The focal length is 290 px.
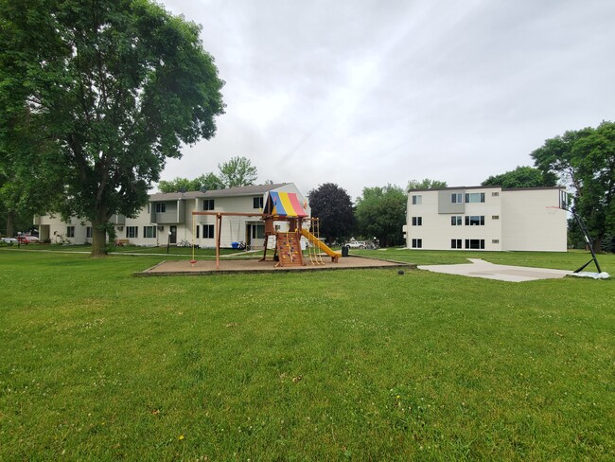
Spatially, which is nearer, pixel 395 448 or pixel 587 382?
pixel 395 448

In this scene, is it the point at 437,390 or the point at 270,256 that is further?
the point at 270,256

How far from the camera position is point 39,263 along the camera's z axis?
1684 centimetres

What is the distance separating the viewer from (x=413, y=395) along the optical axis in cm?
308

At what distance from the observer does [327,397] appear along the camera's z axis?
304 centimetres

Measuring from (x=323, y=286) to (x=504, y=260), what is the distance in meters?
18.2

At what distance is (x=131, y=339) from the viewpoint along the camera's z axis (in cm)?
462

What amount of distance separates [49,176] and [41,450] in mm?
19203

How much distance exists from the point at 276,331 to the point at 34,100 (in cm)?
2075

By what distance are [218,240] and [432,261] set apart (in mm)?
14049

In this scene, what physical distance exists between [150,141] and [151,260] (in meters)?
8.46

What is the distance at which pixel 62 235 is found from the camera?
4447cm

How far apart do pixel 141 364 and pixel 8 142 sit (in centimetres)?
1980

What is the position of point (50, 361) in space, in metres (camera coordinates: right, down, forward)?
(-3.39, 1.72, 3.84)

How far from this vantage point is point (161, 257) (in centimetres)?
2198

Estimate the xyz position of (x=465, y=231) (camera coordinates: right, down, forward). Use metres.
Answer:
(20.08, 0.06, 37.06)

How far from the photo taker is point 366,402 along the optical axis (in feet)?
9.70

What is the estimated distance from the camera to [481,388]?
10.6 ft

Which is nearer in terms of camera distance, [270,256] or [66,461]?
[66,461]

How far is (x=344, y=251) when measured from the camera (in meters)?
22.5

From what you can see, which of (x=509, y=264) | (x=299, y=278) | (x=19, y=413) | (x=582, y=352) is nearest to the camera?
(x=19, y=413)

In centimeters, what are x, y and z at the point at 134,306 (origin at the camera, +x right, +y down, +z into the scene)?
(-396, 173, 667)

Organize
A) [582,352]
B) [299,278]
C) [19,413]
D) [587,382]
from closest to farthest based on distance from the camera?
[19,413]
[587,382]
[582,352]
[299,278]
